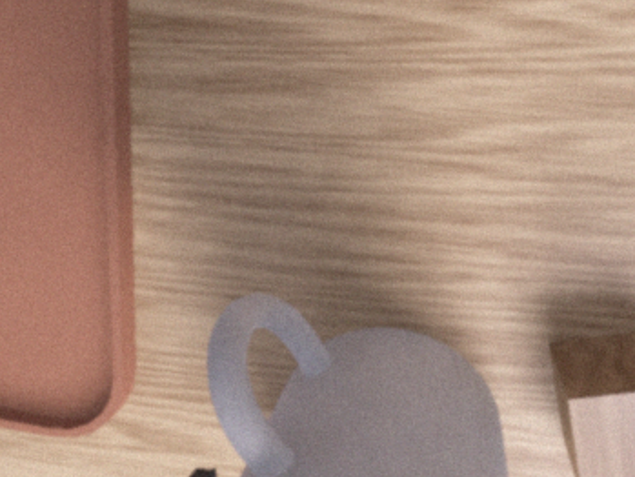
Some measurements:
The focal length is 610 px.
(1) What's the straight distance from the spot at pixel (x=55, y=206) over to the spot at pixel (x=619, y=454)?
A. 9.6 cm
B. 2.2 cm
C. 4.6 cm
D. 20.0 cm
Solution: D
(2) depth of the spot at pixel (x=412, y=121)
A. 36.8 cm
B. 19.1 cm
Solution: B
(3) What's the distance from my viewpoint to the spot at pixel (x=55, y=206)?
A. 22.2 cm
B. 13.2 cm
Solution: A
(4) How far would I have to move to get from the spot at pixel (x=590, y=361) to the spot at pixel (x=624, y=66) in a straight line?
A. 8.8 cm
B. 14.8 cm
Solution: A
(5) What's the distance from my viewpoint to the spot at pixel (x=624, y=66)?
A. 17.5 cm
B. 10.7 cm
Solution: A
(6) Please report the distance between the lens and the spot at pixel (x=122, y=177).
A. 11.7 cm
B. 21.0 cm
C. 6.5 cm
Solution: B
(7) Depth to the spot at pixel (x=590, y=361), please.
A. 26.1 cm
B. 18.4 cm
Solution: B
